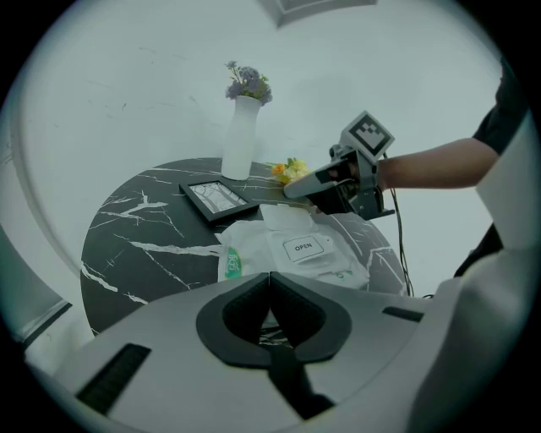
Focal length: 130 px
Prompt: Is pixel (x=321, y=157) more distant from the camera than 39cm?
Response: yes

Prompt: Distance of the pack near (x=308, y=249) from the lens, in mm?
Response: 134mm

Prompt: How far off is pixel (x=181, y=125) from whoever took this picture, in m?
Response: 0.352m

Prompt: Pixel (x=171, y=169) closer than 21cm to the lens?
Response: no

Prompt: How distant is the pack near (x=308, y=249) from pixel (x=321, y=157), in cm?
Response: 61.7cm

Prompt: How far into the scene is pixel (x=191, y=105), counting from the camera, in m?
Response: 0.338m

